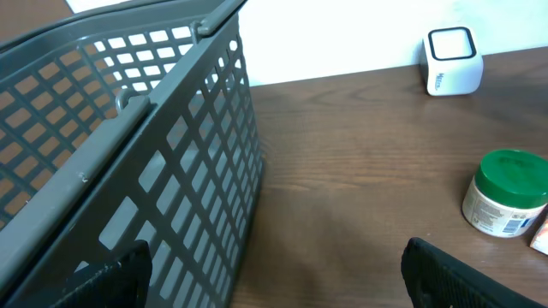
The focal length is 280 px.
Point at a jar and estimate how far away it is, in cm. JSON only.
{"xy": [507, 195], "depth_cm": 28.1}
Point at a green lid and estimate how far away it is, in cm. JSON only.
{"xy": [512, 171], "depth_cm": 29.0}
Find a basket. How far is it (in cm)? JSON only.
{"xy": [130, 152], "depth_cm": 12.7}
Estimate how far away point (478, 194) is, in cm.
31.3
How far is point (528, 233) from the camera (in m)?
0.322
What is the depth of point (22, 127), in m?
0.326
